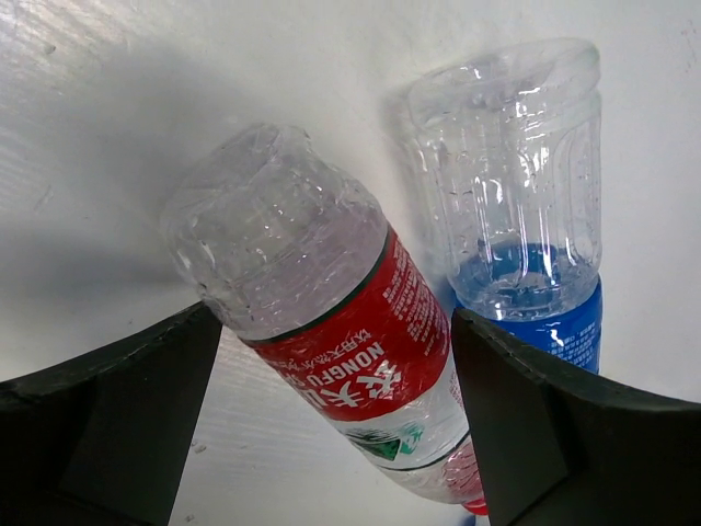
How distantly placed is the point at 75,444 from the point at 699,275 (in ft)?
1.409

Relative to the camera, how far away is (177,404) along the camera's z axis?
117 millimetres

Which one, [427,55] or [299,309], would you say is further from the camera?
[427,55]

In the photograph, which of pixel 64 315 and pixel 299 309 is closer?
pixel 299 309

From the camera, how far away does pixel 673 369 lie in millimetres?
385

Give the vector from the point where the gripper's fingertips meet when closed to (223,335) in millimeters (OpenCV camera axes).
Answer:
(-44, 11, 21)

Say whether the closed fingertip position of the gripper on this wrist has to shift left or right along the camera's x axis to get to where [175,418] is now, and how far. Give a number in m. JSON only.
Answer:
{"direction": "left", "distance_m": 0.041}

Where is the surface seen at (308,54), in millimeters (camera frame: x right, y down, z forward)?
(-15, -74, 150)

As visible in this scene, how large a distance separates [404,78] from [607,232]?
178mm

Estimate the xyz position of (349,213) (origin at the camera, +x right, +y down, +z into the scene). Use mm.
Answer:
(0, -16, 125)

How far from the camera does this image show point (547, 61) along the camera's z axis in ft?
0.654

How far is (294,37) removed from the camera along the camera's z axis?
5.74 inches

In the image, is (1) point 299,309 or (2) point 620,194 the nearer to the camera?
(1) point 299,309

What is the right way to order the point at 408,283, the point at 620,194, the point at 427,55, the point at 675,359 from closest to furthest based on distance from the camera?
the point at 408,283, the point at 427,55, the point at 620,194, the point at 675,359

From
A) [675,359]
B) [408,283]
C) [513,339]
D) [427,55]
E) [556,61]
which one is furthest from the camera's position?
[675,359]

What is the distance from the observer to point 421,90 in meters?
0.174

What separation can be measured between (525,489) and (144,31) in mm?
155

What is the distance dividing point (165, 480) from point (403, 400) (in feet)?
0.231

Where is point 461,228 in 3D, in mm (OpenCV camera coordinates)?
(52, -18, 203)

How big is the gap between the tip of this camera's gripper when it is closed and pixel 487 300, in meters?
0.080

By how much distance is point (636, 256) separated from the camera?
292 mm

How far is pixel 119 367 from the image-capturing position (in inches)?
3.48

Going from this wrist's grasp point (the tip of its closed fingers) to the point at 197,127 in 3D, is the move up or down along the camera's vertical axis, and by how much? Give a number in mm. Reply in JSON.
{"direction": "up", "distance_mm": 63}

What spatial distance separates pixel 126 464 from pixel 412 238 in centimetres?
14.2

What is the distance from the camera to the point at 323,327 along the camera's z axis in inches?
4.64

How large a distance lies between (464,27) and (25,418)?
0.620ft

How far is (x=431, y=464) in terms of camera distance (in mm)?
153
